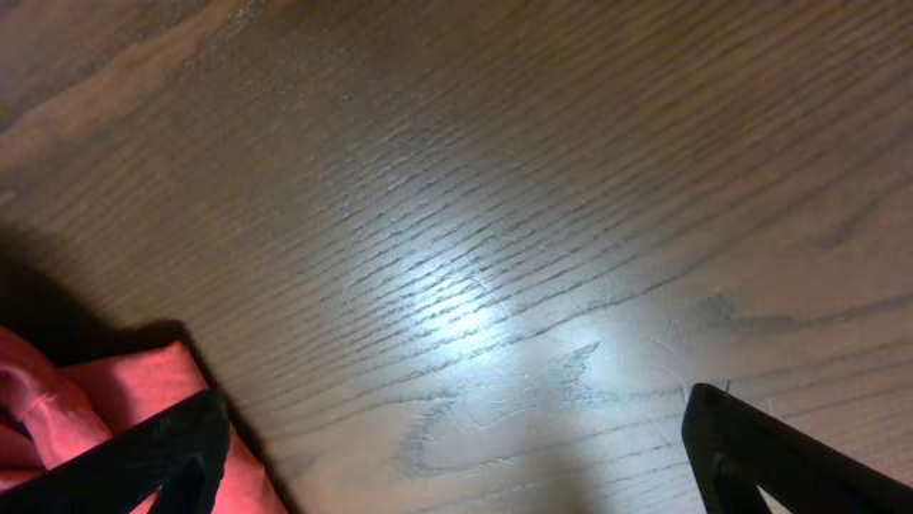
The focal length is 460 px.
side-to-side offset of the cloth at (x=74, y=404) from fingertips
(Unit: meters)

0.164 meters left

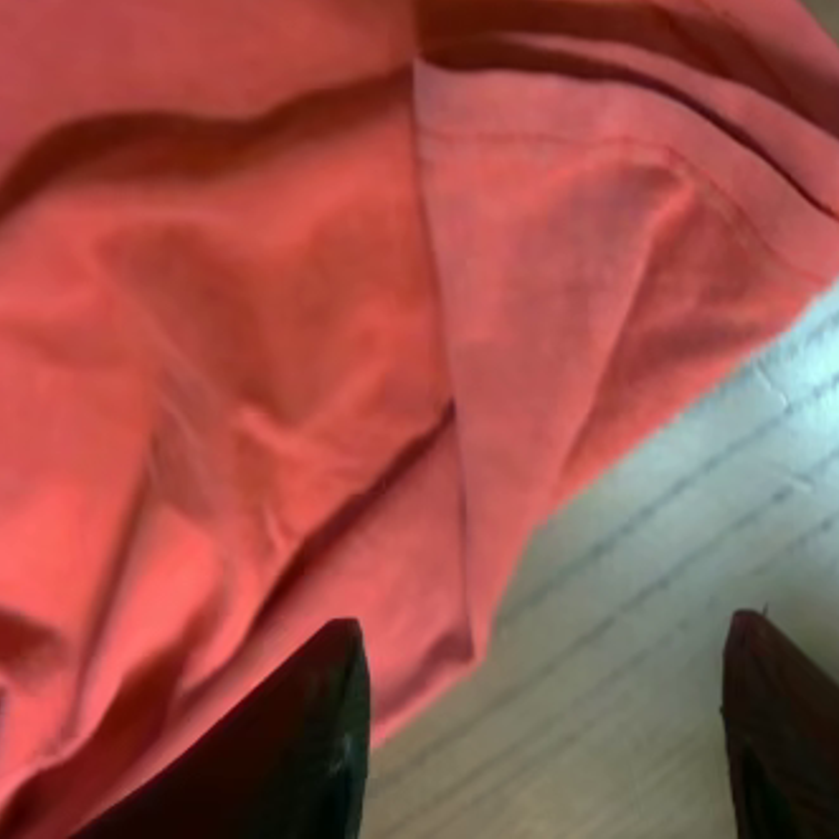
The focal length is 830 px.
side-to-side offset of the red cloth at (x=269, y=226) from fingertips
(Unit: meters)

0.060 meters left

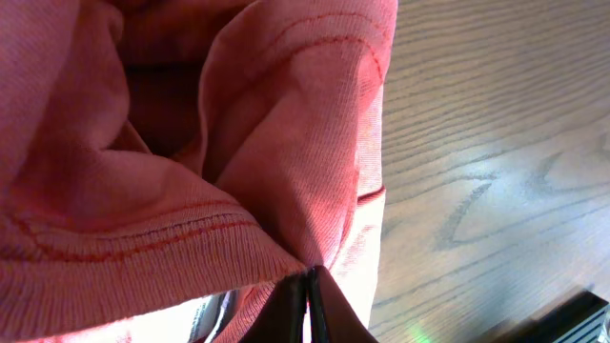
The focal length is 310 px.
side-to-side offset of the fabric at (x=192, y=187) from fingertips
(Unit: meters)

0.034 meters left

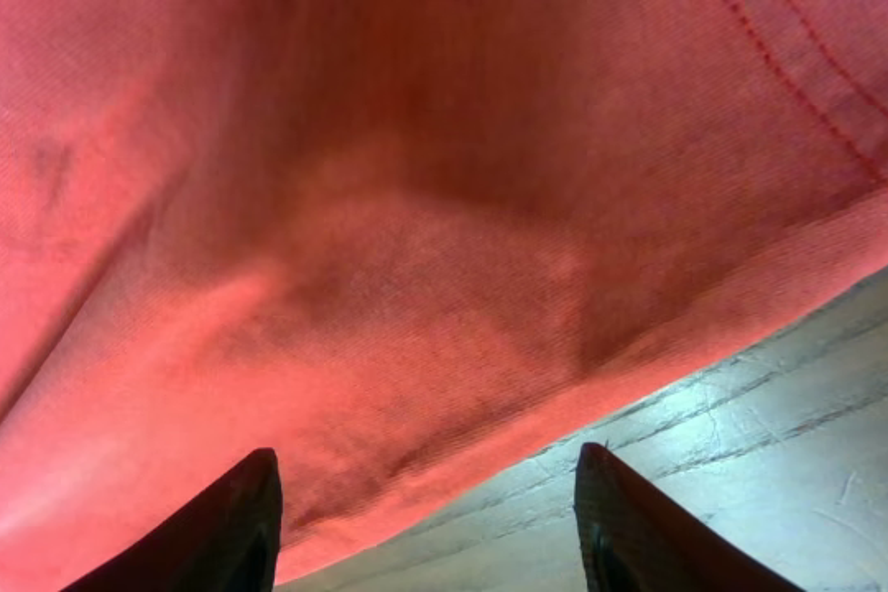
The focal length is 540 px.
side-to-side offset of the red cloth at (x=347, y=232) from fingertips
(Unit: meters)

0.018 meters left

